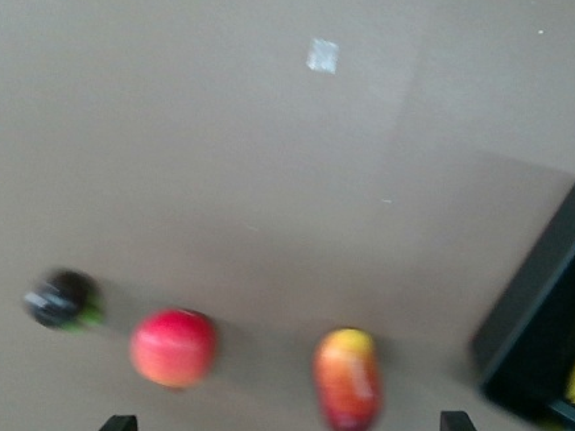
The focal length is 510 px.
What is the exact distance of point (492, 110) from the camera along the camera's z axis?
50.3 cm

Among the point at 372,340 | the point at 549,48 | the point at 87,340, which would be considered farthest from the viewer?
the point at 87,340

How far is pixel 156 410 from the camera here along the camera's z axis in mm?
595

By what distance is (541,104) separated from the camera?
496mm

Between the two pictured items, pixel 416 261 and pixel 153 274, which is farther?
pixel 153 274

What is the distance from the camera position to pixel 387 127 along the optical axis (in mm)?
518

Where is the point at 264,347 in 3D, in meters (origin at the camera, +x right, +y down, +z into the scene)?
(-0.025, 0.147, 0.568)

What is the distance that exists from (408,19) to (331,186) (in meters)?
0.182

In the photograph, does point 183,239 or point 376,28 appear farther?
point 183,239

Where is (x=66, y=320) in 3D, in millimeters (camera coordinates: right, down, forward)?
(-224, 108, 533)

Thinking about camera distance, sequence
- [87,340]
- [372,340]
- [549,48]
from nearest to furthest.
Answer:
[549,48], [372,340], [87,340]

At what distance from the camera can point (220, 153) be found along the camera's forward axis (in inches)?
21.40

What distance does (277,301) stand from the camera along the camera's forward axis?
0.558 meters

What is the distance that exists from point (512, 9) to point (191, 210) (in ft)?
1.253

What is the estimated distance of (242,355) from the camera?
0.572 m

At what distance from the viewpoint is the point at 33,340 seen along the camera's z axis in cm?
60.2

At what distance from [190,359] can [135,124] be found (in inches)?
9.83

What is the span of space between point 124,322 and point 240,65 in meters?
0.310

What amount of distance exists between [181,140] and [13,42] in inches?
7.90

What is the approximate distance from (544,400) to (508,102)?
0.326m

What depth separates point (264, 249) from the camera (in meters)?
0.552

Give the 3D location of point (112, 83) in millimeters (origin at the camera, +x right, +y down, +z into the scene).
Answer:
(-180, -137, 547)
